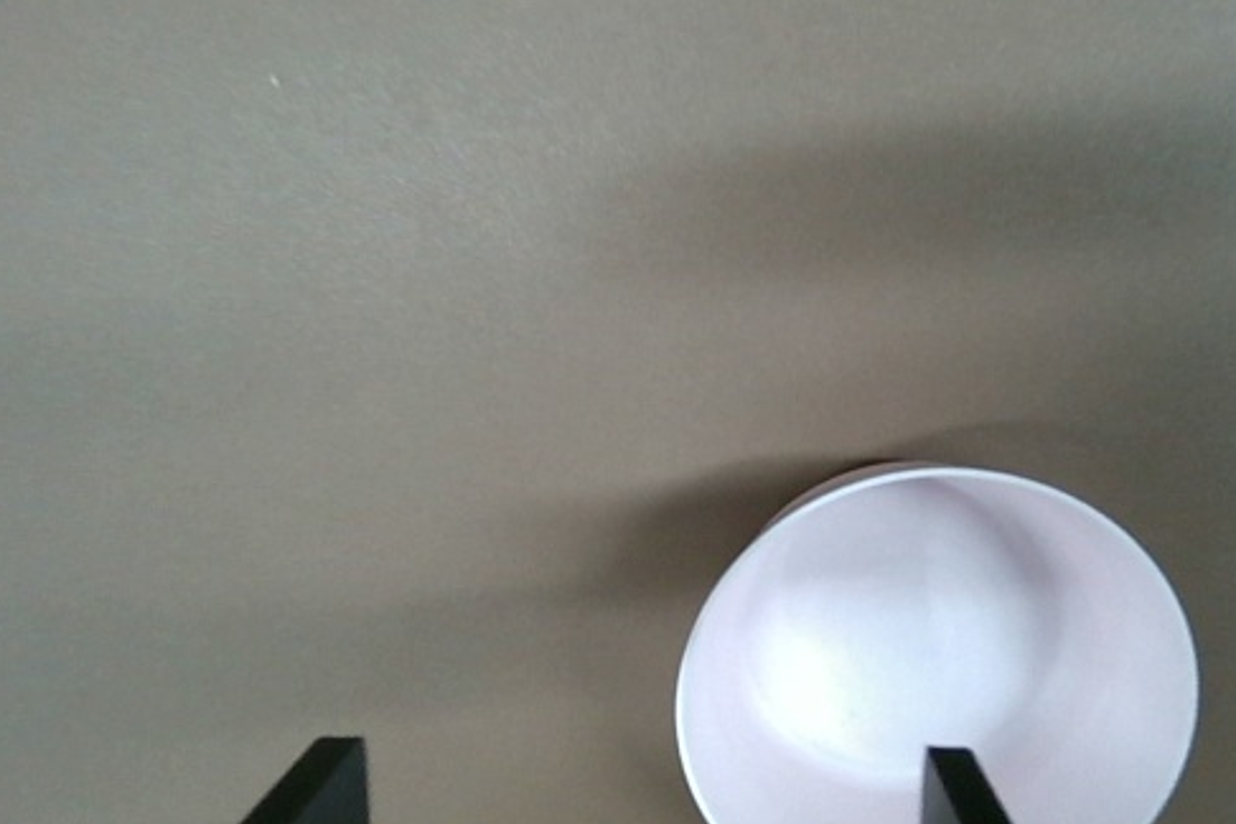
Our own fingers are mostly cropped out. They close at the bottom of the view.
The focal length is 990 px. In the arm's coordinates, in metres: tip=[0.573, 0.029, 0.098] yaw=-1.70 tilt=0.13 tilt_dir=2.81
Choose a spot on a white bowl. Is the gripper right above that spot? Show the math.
White bowl: pixel (916, 606)
Where the gripper would land: (678, 585)
Offset right in the image ≈ 0.063 m
Offset up in the image ≈ -0.007 m
Image right, in the arm's axes = (cos(yaw), sin(yaw)) = (cos(-1.70), sin(-1.70)) = (-0.129, -0.992)
Image up, in the arm's axes = (-sin(yaw), cos(yaw)) = (0.992, -0.129)
Move = offset right × image right + offset up × image up = 0.063 × (-0.129, -0.992) + (-0.007) × (0.992, -0.129) = (-0.015, -0.062) m
New position = tip + move = (0.573, 0.029) + (-0.015, -0.062) = (0.558, -0.033) m
Distance to move = √((-0.015)² + (-0.062)²) = 0.064 m
Lined up (within 0.02 m)? 0.064 ≥ 0.02, so no
